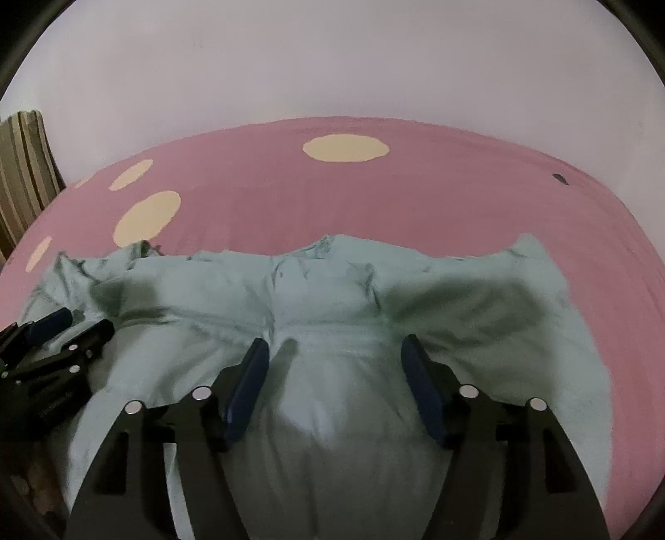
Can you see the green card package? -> no
